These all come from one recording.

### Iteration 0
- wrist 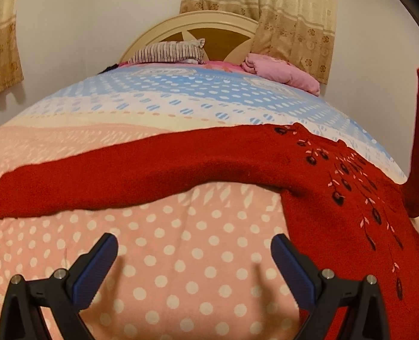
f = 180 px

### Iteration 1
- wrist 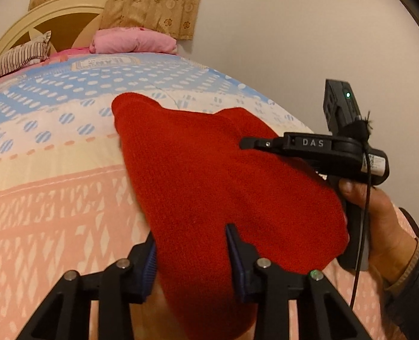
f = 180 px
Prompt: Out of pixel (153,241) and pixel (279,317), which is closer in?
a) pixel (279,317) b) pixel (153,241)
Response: a)

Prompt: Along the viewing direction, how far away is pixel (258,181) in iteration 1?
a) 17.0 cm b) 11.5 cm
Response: a)

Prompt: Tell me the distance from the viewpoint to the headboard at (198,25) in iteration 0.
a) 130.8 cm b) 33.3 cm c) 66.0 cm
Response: a)

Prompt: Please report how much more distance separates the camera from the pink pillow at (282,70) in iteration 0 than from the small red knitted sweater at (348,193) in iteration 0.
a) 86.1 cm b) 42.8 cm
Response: a)

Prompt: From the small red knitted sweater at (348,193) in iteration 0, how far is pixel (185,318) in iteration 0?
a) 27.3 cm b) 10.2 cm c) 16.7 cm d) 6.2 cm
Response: a)

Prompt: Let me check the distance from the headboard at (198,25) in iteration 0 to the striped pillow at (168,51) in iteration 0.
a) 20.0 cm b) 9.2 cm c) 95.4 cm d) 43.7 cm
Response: d)

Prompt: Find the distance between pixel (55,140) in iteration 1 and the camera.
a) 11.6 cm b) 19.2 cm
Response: b)

